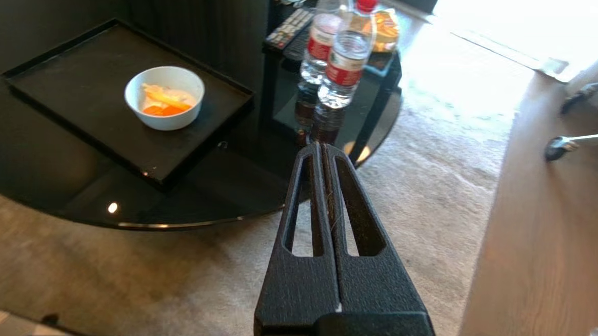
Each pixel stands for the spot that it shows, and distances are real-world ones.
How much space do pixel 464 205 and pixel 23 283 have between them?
1.281 m

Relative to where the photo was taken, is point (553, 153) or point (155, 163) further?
point (553, 153)

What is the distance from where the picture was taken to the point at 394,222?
1048 millimetres

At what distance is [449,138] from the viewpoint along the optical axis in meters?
1.295

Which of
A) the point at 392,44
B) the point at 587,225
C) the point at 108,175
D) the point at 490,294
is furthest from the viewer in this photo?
the point at 587,225

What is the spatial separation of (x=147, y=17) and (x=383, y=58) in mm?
535

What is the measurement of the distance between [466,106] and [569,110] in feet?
1.656

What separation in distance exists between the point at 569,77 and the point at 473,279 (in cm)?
126.5

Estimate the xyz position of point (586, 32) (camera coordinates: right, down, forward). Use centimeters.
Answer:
(128.5, -60.7, 147.4)

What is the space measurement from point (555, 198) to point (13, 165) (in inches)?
59.85

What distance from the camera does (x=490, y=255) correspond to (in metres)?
1.025

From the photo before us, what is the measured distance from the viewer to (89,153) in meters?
0.505

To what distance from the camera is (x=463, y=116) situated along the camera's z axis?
1373mm

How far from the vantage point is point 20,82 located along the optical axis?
55.7 cm

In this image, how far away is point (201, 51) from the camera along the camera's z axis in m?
0.681

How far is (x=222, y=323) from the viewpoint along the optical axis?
2.616ft

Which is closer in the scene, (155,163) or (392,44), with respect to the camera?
(155,163)

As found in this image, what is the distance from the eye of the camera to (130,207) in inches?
18.39

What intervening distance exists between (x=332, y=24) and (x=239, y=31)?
0.259 metres

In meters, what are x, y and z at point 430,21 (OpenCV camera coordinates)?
(0.698, -0.783, 1.754)

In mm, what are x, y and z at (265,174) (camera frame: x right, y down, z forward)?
(-53, 10, 531)

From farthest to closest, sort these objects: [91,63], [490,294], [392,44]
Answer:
[490,294]
[392,44]
[91,63]
